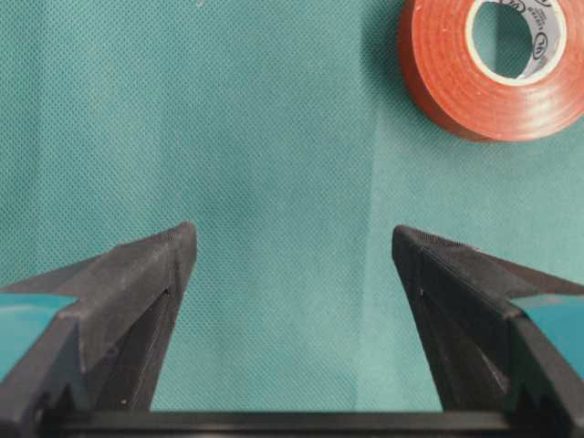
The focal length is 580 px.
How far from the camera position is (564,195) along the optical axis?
0.222m

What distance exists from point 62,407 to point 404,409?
161 millimetres

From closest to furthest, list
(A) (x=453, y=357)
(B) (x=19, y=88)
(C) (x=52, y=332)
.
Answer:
1. (C) (x=52, y=332)
2. (A) (x=453, y=357)
3. (B) (x=19, y=88)

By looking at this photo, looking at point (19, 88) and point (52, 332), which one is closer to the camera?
point (52, 332)

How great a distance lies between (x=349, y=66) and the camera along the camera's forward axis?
21.0 cm

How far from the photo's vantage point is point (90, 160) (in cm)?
20.1

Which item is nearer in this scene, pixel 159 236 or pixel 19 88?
pixel 159 236

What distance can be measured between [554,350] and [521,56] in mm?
159

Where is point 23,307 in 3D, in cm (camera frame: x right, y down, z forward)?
(-4.2, 1.5, 9.4)

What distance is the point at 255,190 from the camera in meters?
0.209

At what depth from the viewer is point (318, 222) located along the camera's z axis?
0.212m

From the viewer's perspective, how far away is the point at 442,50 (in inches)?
7.69

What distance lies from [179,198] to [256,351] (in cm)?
6.2

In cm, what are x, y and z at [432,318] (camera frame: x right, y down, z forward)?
(3.6, 2.5, 14.0)

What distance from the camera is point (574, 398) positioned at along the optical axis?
0.283 ft

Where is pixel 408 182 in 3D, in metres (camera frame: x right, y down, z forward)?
(0.047, -0.012, 0.215)

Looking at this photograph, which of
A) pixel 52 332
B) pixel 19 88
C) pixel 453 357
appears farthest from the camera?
pixel 19 88

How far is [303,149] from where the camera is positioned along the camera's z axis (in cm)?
21.0

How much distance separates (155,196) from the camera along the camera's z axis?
20.5cm

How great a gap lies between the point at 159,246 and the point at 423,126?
0.120 m

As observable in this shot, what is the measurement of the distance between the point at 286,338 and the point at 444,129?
9.6 cm

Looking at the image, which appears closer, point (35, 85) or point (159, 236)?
point (159, 236)
